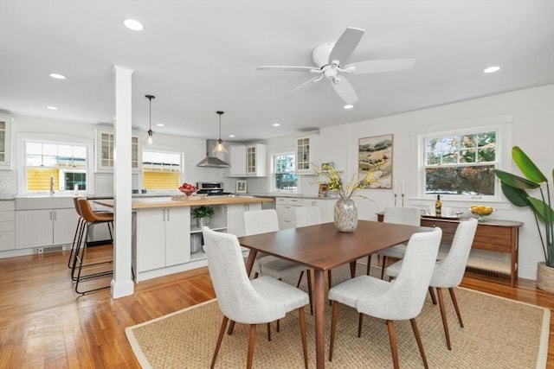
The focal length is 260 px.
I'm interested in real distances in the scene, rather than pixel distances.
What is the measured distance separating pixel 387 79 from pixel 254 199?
2.48 meters

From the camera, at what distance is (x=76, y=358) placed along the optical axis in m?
1.75

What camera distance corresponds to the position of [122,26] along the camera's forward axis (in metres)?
1.96

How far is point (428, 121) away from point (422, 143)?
1.17ft

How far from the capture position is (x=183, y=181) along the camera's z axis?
21.2ft

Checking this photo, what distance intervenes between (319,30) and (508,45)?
1.66 metres

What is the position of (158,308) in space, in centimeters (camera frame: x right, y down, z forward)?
(-112, 118, 244)

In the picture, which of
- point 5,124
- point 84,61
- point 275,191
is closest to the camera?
point 84,61

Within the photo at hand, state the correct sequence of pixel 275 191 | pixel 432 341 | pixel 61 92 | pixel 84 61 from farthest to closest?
pixel 275 191
pixel 61 92
pixel 84 61
pixel 432 341

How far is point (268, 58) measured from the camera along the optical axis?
8.00ft

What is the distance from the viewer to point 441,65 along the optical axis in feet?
8.43

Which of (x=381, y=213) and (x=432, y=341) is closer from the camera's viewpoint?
(x=432, y=341)

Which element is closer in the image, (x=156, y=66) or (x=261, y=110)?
(x=156, y=66)

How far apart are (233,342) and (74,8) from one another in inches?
103

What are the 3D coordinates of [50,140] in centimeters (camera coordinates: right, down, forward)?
(-419, -82, 478)

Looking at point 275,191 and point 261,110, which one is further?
point 275,191

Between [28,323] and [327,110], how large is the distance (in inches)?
168

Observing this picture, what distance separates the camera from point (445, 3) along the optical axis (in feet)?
5.56

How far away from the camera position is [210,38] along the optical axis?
2.12m

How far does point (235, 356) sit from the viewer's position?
69.3 inches

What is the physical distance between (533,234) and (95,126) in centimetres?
736

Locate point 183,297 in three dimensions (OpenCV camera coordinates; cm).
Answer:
(-98, 118, 269)

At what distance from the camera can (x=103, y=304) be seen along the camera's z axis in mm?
2504
